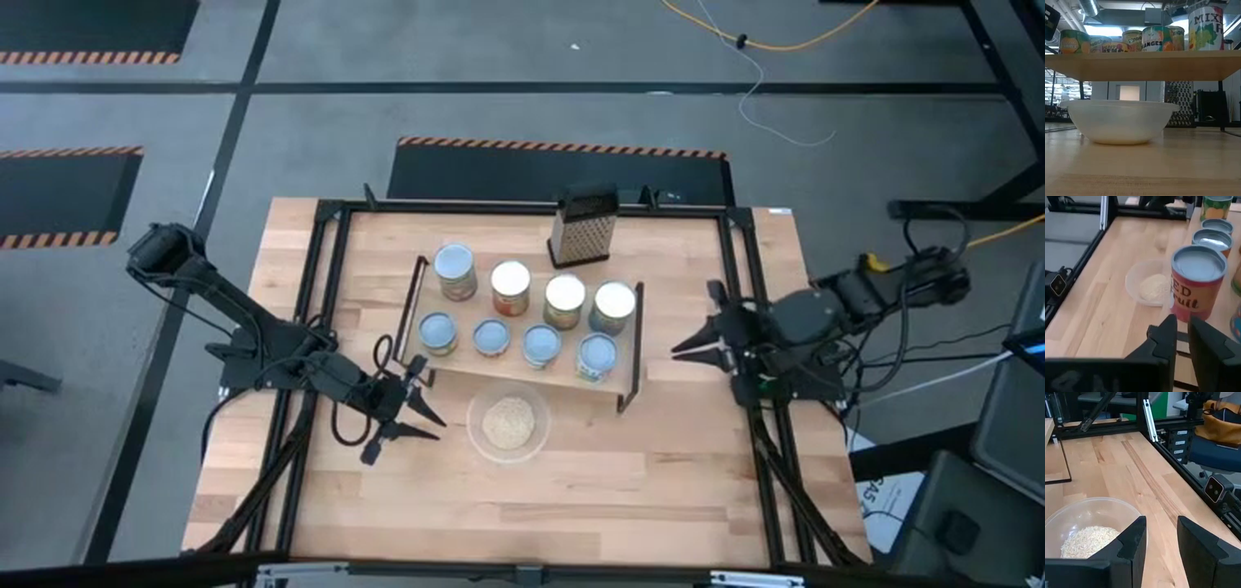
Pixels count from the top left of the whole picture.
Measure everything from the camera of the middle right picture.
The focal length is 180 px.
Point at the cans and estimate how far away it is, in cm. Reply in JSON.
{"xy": [1199, 282], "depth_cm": 18.8}
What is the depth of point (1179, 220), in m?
0.729
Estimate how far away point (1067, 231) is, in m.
2.253
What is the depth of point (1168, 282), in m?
0.486
